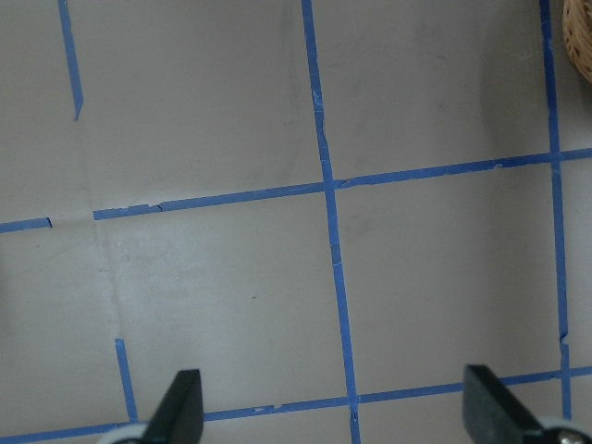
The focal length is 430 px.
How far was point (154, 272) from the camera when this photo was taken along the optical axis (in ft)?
1.512

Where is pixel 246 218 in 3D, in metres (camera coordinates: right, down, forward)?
(-0.054, -0.003, 0.453)

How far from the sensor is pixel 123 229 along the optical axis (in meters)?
0.455

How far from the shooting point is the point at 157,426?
0.366 ft

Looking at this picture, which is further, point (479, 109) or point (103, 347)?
point (103, 347)

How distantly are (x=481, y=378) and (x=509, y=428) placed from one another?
20mm

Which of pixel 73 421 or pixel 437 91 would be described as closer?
pixel 437 91

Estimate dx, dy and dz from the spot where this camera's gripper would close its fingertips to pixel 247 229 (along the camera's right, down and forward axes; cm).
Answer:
(-6.5, -4.9, 29.5)

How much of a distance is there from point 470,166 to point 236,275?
27.1 cm

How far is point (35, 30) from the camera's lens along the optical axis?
1.413 feet

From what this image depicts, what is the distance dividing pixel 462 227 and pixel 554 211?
0.099 meters

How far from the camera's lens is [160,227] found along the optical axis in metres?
0.455

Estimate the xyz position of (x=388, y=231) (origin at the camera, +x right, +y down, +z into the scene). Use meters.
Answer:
(0.095, 0.010, 0.455)

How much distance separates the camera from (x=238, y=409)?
0.481m

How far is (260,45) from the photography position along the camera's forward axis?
43.2 centimetres

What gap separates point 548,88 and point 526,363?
295mm

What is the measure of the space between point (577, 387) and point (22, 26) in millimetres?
703

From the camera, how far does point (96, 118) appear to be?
0.441 metres

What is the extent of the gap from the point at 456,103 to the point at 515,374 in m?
0.302

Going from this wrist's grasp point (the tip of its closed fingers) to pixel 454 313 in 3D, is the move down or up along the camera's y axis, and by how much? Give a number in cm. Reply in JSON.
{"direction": "down", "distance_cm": 4.1}

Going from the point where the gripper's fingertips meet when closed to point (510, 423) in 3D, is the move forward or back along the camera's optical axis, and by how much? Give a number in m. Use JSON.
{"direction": "back", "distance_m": 0.048}

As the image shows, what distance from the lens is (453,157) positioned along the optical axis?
44.6 cm

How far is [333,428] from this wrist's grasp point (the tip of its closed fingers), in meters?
0.368

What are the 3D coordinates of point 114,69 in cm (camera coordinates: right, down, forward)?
(-18.6, -15.4, 43.5)
